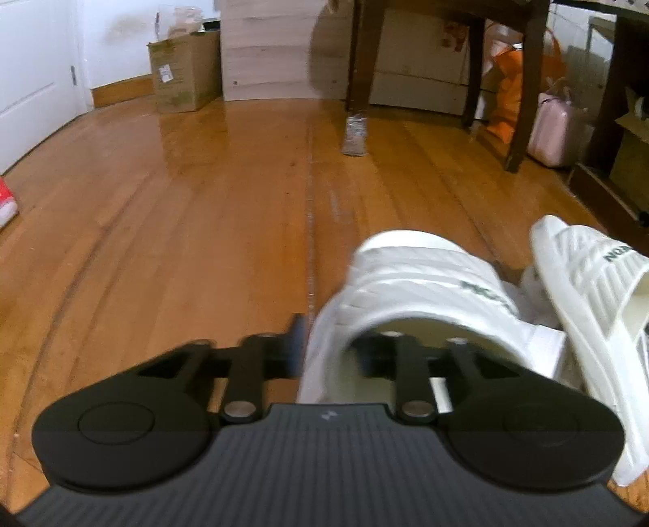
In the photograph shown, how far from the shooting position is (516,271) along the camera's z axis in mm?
376

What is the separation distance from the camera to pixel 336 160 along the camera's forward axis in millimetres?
584

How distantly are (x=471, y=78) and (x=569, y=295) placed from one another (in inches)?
36.32

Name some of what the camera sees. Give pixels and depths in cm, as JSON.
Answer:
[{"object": "cardboard box", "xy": [185, 71], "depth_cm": 76.9}]

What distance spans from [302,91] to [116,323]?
942mm

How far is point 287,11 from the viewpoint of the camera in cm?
74.2

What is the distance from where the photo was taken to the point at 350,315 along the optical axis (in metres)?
0.120

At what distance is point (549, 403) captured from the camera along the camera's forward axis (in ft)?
0.172

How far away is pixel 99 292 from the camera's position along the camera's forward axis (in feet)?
0.979

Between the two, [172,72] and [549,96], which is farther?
[172,72]

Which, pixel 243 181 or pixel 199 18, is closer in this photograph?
pixel 243 181

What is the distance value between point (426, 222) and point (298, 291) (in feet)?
0.767

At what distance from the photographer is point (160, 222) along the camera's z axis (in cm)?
40.5

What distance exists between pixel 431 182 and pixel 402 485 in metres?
0.570

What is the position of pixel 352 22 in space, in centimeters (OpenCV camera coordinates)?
(7.4, -72.9, 73.8)

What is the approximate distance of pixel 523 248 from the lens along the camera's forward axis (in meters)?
0.419

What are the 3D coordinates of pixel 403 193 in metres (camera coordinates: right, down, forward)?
(0.128, -0.109, 0.506)

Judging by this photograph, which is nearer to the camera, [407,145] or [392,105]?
[407,145]
